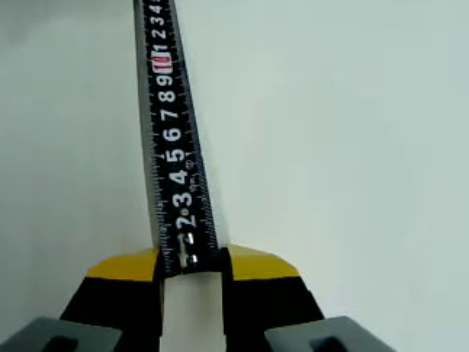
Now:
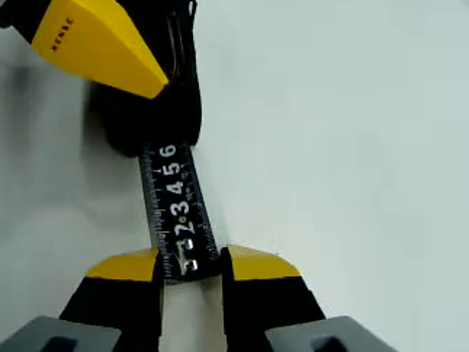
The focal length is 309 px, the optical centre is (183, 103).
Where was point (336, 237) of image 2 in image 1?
[275, 23]
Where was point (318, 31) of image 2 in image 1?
out of view
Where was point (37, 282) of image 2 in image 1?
[47, 51]
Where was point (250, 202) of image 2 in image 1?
out of view
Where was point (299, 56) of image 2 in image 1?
out of view
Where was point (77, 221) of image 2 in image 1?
[84, 8]
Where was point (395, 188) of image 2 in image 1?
[327, 6]
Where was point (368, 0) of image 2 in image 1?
out of view
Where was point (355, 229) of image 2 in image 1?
[291, 21]
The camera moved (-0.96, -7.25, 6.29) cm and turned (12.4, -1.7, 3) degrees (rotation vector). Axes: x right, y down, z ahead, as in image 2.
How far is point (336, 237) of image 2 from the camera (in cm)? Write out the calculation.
Same point in image 1: (275, 23)
Lens distortion: too large to triangulate
Depth by eye ≈ 11.7 cm
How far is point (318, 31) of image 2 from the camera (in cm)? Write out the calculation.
Same point in image 1: out of view, so can't triangulate
Depth by eye ≈ 20.4 cm
